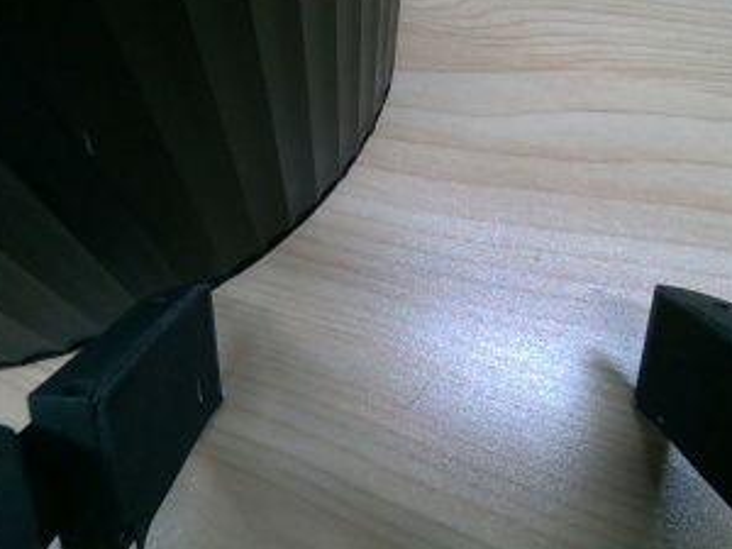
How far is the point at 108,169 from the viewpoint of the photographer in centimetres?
7.1

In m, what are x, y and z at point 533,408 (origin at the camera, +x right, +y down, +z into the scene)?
(0.031, 0.025, 0.098)

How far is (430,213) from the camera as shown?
12.0 cm

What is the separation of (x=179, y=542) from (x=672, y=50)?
16.9 centimetres

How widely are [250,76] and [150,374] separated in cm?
4.4

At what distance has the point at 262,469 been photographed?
9.4cm

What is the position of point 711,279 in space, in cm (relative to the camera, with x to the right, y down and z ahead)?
(7.4, 0.1, 11.0)

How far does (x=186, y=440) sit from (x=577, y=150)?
0.353 feet

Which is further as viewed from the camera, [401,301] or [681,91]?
[681,91]

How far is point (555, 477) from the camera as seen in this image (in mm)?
92

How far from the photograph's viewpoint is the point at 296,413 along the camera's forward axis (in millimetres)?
99

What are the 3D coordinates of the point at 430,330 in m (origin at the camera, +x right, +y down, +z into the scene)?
(0.013, 0.011, 0.106)

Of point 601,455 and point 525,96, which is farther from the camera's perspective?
point 525,96

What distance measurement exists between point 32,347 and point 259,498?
5.1cm

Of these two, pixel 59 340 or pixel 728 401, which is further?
pixel 59 340

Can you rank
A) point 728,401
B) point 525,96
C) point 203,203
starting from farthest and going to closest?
point 525,96, point 203,203, point 728,401

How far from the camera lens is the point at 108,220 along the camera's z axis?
7.9cm

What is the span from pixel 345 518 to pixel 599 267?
0.072 meters

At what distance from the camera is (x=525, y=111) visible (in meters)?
0.135

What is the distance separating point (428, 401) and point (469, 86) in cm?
8.6

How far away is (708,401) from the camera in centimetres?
7.2

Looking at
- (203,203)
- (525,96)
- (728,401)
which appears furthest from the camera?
(525,96)

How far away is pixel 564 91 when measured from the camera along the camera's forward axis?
0.138 metres
